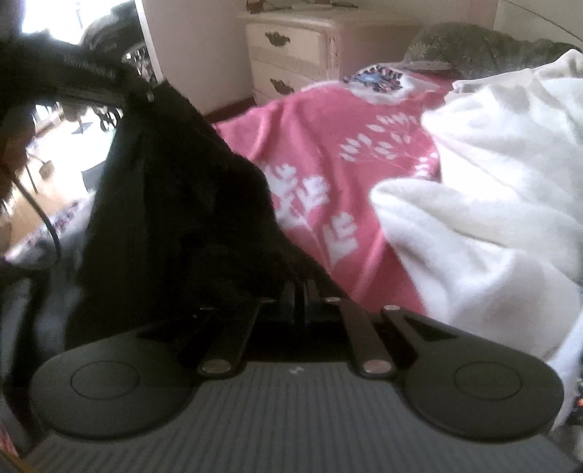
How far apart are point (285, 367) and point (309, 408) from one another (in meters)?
0.015

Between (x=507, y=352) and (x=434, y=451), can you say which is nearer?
(x=434, y=451)

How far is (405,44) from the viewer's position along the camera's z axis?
2.086 feet

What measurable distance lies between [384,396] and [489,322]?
13.0 cm

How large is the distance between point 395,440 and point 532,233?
0.598 ft

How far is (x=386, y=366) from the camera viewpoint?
5.8cm

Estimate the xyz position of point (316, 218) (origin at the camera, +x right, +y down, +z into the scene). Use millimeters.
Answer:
(18, -19, 261)

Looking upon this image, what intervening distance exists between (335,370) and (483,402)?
3.6 cm

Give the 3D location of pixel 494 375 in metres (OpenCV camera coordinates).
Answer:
(0.048, 0.034, 0.047)

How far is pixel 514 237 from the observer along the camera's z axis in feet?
0.484

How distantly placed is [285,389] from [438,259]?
0.484 ft

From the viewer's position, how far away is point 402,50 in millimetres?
637

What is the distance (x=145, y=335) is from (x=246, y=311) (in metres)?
0.035

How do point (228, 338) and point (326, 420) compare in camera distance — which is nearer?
point (326, 420)

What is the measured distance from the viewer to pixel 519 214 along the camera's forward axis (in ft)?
0.484

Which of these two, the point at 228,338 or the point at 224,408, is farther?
the point at 228,338

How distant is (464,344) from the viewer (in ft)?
0.204

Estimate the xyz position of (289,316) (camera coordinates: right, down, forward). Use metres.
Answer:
(-0.003, 0.027, 0.093)

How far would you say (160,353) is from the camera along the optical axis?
6.0cm

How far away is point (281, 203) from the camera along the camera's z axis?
0.897 ft

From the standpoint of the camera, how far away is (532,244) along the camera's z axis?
13.6 cm
